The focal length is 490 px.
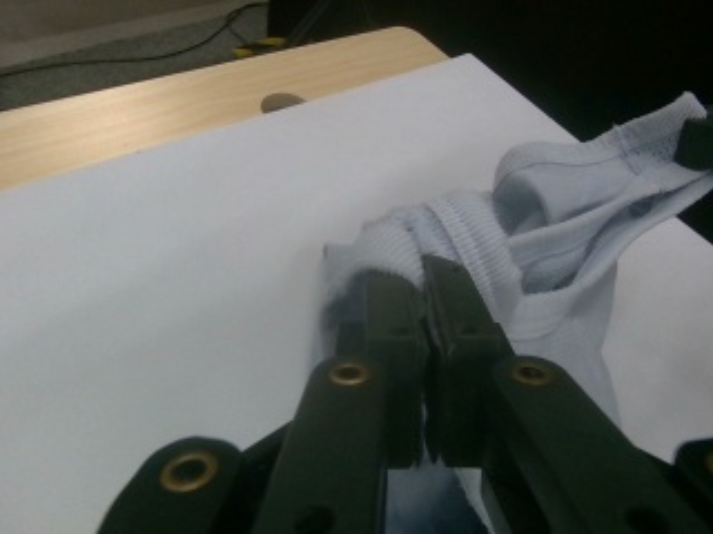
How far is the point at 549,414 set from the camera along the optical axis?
6.2 cm

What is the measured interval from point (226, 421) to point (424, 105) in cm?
36.1

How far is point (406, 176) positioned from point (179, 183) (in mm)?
185

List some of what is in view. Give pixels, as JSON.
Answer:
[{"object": "ribbed band", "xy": [455, 234]}]

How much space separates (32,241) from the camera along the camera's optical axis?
304mm

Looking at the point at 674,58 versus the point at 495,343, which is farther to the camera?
the point at 674,58

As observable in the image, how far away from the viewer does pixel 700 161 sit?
22.8cm

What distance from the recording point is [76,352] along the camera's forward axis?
272 millimetres

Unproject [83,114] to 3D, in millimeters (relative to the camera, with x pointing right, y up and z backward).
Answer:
(-225, 126, -401)

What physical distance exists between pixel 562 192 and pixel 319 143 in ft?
0.808

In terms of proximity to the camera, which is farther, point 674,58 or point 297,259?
point 674,58

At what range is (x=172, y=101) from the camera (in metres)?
0.435

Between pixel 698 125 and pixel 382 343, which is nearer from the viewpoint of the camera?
pixel 382 343

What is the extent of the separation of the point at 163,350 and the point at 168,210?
0.352ft

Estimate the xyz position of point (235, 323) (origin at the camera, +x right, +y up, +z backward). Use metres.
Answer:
(-0.076, -0.035, -0.303)

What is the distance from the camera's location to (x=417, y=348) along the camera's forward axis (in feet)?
0.269

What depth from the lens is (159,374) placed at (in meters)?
0.275

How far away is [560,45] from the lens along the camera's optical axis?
0.898m
